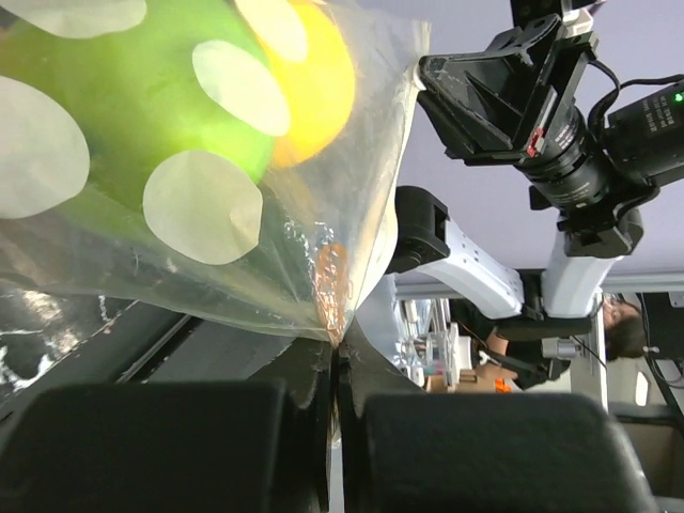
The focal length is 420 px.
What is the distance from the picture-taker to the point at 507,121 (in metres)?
0.271

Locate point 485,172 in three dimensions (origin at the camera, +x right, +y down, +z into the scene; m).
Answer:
(0.250, -0.155, 0.732)

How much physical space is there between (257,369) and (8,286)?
21.5cm

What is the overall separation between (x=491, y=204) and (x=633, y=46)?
0.996 ft

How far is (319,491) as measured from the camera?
0.070 metres

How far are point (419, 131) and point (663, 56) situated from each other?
14.24 inches

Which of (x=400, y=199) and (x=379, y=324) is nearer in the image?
(x=400, y=199)

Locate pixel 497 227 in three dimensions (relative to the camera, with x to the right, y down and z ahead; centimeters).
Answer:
(28.7, -6.2, 77.5)

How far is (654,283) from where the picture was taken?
2.427 feet

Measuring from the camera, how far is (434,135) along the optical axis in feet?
2.373

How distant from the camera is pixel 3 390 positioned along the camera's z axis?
184mm

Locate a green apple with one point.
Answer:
(138,107)

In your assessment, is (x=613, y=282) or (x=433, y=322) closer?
(x=613, y=282)

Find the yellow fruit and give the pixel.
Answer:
(315, 86)

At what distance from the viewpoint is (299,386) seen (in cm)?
7.7

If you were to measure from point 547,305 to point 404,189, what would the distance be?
262mm

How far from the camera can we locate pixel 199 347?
30.2cm

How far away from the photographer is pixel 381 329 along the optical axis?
29.58 inches

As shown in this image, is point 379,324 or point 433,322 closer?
point 379,324
